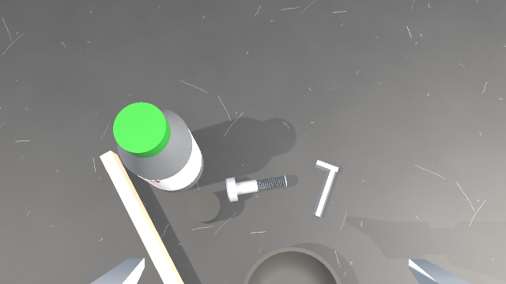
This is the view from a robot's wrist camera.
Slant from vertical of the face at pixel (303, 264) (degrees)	44 deg
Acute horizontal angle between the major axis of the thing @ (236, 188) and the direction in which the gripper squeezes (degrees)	9 deg
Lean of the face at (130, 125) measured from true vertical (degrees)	90 deg
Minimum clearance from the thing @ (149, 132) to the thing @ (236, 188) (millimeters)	21 mm
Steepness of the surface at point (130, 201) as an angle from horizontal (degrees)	0 deg
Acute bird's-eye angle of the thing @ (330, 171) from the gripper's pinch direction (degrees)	69 deg
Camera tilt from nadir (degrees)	14 deg
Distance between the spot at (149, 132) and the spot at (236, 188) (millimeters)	105 mm
